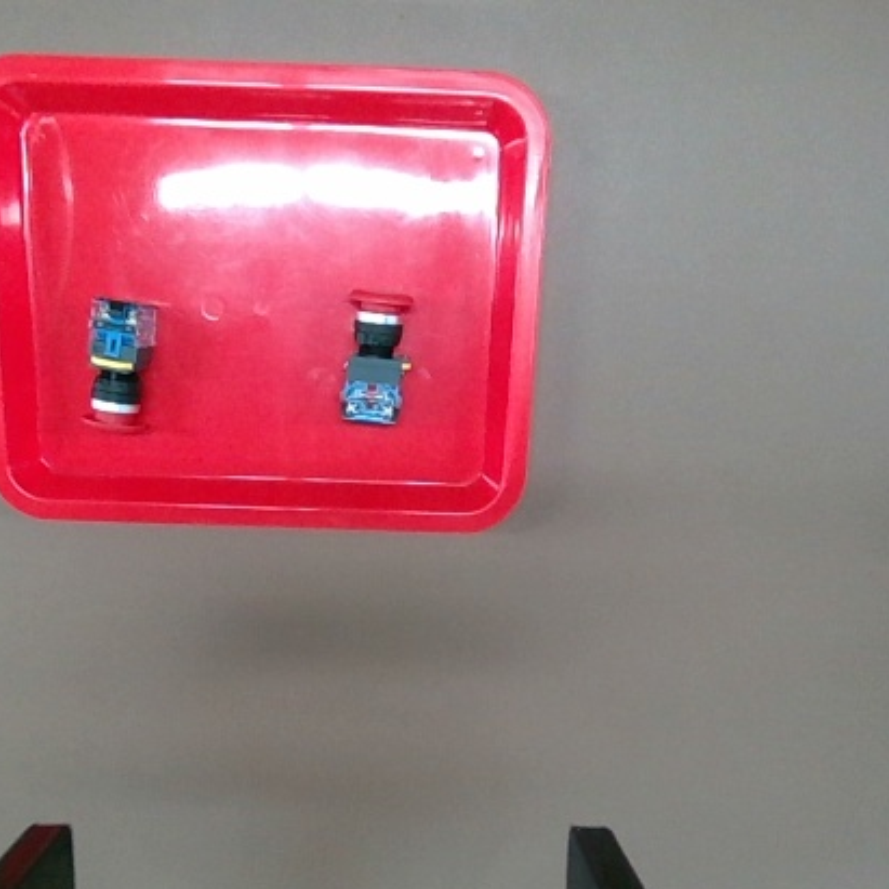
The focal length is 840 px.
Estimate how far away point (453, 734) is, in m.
0.59
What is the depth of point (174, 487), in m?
0.54
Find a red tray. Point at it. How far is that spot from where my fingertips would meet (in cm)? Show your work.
Where the fingertips would meet: at (324, 845), depth ≈ 16.4 cm
Red tray: at (223, 193), depth ≈ 50.0 cm
Ahead = object depth - fingertip depth = 50.0 - 16.4 = 33.6 cm
Right of the fingertips ≈ -8.1 cm
Down from the fingertips ≈ -26.3 cm
Distance = sqrt(ahead^2 + right^2 + down^2) = sqrt(33.6^2 + (-8.1)^2 + (-26.3)^2) = 43.4 cm
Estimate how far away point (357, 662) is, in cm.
57.7
